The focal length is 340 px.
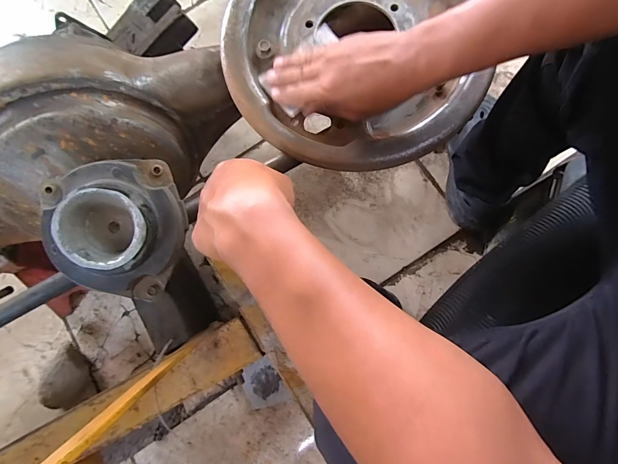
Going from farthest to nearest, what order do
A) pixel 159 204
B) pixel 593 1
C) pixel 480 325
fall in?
pixel 480 325, pixel 159 204, pixel 593 1

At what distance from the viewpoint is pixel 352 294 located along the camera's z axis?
19.1 centimetres

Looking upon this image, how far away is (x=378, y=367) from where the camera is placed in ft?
0.544

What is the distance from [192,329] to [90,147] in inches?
11.68

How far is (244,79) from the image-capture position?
36.9 cm

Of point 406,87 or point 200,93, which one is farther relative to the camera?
point 200,93

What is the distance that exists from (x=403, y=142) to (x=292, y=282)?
0.765 ft

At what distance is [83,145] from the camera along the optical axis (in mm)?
345

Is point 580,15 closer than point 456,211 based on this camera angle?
Yes

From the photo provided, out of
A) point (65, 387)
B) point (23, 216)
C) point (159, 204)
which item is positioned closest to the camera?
point (159, 204)

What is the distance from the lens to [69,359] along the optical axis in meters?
0.622

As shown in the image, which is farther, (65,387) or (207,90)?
(65,387)

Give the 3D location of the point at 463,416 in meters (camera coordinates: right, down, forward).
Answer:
(0.071, 0.084, 0.155)

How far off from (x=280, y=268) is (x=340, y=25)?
1.203 feet

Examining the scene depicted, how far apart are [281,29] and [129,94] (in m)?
0.185

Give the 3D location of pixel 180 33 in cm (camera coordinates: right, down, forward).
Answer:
(-21.5, -33.4, 57.2)

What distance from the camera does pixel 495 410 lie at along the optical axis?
6.57 inches

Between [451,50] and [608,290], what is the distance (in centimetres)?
25.3

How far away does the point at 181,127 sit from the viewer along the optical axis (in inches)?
16.46

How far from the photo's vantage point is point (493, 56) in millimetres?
281

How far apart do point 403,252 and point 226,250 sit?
541mm

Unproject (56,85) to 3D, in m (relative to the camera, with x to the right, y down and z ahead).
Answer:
(-0.240, -0.139, 0.323)

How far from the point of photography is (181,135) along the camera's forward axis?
423 mm
